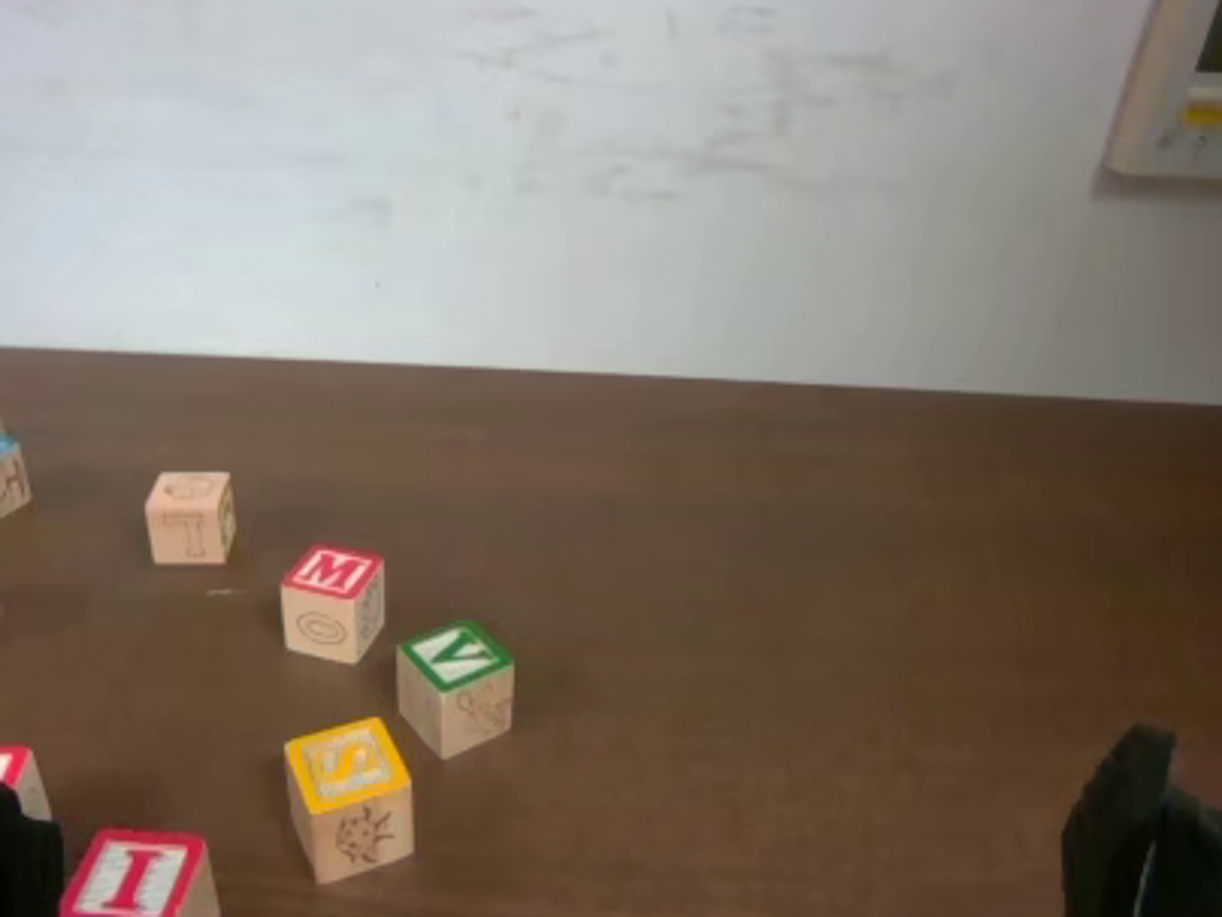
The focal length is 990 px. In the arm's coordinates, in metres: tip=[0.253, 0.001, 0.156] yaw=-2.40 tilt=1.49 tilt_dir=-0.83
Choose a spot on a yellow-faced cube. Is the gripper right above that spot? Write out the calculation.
Yellow-faced cube: at (349, 785)
Where the gripper would land: below the image
Gap right in the image ≈ -0.044 m
Gap up in the image ≈ 0.138 m
Image right, in the arm's axes = (cos(yaw), sin(yaw)) = (cos(-2.40), sin(-2.40)) = (-0.737, -0.675)
Image up, in the arm's axes = (-sin(yaw), cos(yaw)) = (0.675, -0.737)
Move = gap right × image right + gap up × image up = -0.044 × (-0.737, -0.675) + 0.138 × (0.675, -0.737) = (0.126, -0.072) m
New position = tip + move = (0.253, 0.001) + (0.126, -0.072) = (0.379, -0.071) m
Distance to move = √(0.126² + (-0.072)²) = 0.145 m
Lined up (within 0.02 m)? 0.145 ≥ 0.02, so no
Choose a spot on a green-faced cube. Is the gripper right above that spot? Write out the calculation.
Green-faced cube: at (455, 667)
Where the gripper would land: below the image
Gap right in the image ≈ -0.017 m
Gap up in the image ≈ 0.192 m
Image right, in the arm's axes = (cos(yaw), sin(yaw)) = (cos(-2.40), sin(-2.40)) = (-0.737, -0.675)
Image up, in the arm's axes = (-sin(yaw), cos(yaw)) = (0.675, -0.737)
Move = gap right × image right + gap up × image up = -0.017 × (-0.737, -0.675) + 0.192 × (0.675, -0.737) = (0.142, -0.130) m
New position = tip + move = (0.253, 0.001) + (0.142, -0.130) = (0.395, -0.129) m
Distance to move = √(0.142² + (-0.130)²) = 0.193 m
Lined up (within 0.02 m)? 0.193 ≥ 0.02, so no
